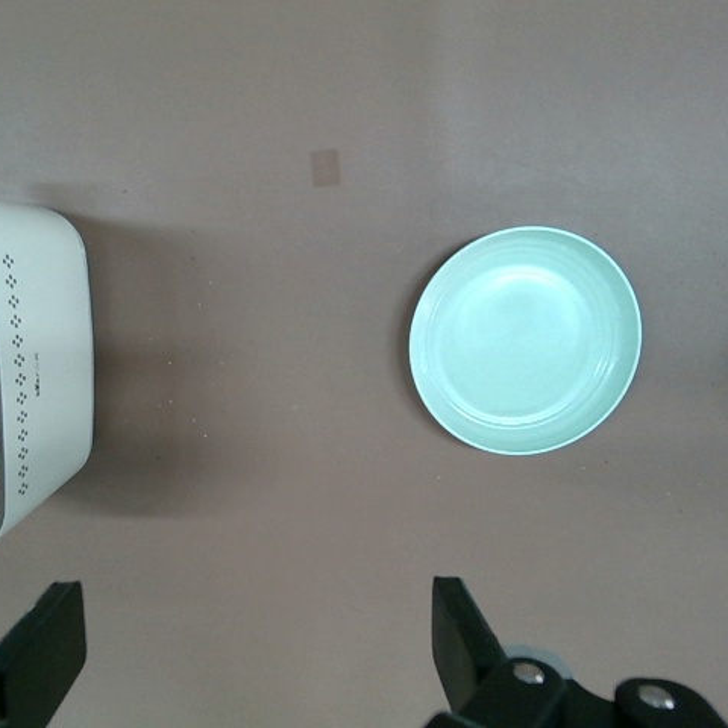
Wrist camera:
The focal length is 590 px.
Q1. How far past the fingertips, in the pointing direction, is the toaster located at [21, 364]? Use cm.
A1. Estimated 23.9 cm.

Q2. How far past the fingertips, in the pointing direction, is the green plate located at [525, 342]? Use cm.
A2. Estimated 36.4 cm.

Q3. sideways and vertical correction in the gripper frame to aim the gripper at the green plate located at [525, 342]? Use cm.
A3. Move 21.1 cm right and 5.6 cm up.

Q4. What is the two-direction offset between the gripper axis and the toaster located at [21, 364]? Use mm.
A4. Move the gripper 179 mm left and 45 mm up.

